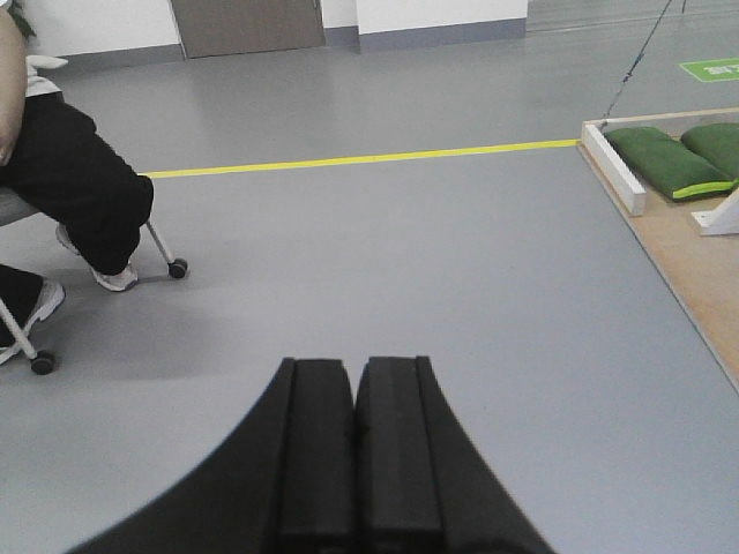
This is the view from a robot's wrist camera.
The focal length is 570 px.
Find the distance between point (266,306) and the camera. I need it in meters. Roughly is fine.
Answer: 1.56 m
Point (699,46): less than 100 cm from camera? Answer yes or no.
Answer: no
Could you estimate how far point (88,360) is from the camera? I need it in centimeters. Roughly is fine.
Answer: 146 cm
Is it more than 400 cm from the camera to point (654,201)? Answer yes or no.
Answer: no
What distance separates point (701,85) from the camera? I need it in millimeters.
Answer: 2458 mm
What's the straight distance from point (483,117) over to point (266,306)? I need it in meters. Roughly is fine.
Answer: 1.38 m
